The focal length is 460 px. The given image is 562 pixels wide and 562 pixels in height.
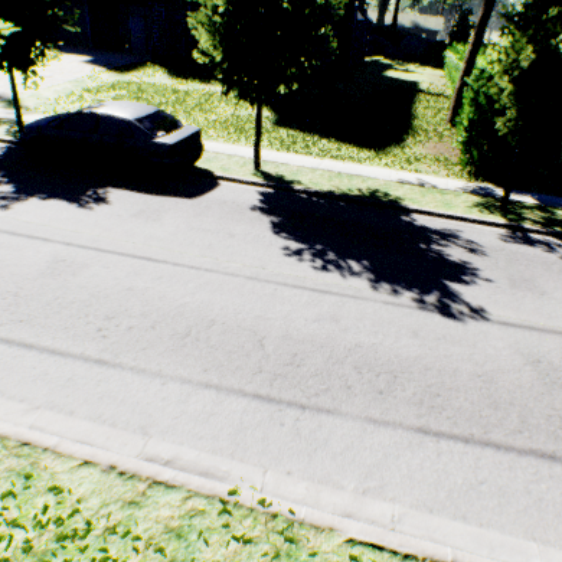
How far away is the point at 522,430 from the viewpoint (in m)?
5.54

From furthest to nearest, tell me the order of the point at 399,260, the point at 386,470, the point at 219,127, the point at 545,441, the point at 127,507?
the point at 219,127, the point at 399,260, the point at 545,441, the point at 386,470, the point at 127,507

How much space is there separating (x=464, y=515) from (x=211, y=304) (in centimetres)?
458

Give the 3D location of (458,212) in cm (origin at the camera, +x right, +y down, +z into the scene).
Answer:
(466, -180, 1160)

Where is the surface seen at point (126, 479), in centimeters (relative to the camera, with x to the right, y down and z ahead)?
(-147, 190, 470)

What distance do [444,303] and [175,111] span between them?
15.6 metres

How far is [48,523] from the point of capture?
428 cm

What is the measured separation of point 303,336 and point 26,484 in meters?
3.73

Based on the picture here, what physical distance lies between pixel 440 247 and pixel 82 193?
8425mm

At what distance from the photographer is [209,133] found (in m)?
17.3

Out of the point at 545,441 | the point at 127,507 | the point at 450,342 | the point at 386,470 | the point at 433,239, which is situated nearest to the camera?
the point at 127,507

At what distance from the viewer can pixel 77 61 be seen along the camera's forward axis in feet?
84.5

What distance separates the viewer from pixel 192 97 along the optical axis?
832 inches

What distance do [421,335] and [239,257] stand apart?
3.74 metres

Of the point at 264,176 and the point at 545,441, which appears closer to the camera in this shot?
the point at 545,441

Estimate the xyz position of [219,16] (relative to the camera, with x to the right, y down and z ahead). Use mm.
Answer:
(-1484, -6552, 11196)

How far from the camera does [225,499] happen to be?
4.54 m

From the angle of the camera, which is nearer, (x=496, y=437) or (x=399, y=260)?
(x=496, y=437)

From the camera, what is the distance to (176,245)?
30.3 feet

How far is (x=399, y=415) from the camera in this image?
18.6ft

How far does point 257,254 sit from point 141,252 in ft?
7.07

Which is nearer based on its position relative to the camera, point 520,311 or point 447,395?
point 447,395

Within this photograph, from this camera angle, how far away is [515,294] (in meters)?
8.33
